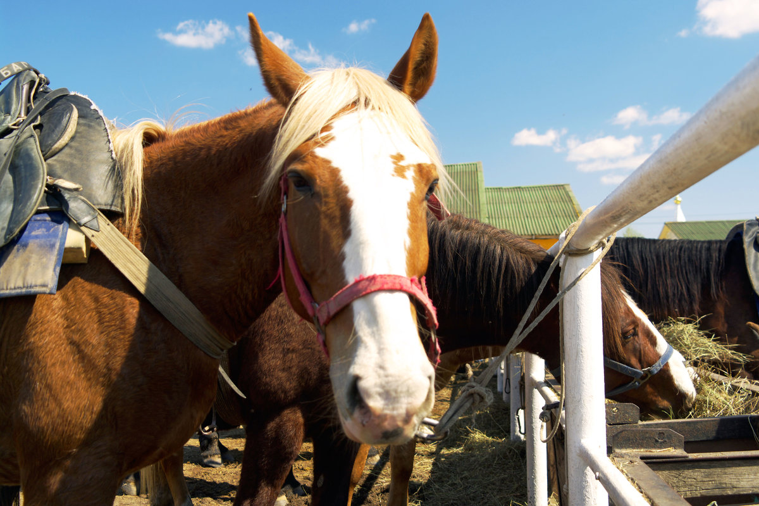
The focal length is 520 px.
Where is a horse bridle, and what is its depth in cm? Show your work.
Location: (351, 289)
Edge pixels: (280, 255), (435, 328)
Apparent size = √((435 − 280)² + (328 − 255)²) = 171 px
Actual size ≈ 24.4 cm
Depth = focal length × actual size ÷ apparent size = 520 × 24.4 ÷ 171 = 74.2 cm
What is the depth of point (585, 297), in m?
0.900
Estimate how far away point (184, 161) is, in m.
1.060
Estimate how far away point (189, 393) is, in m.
0.982
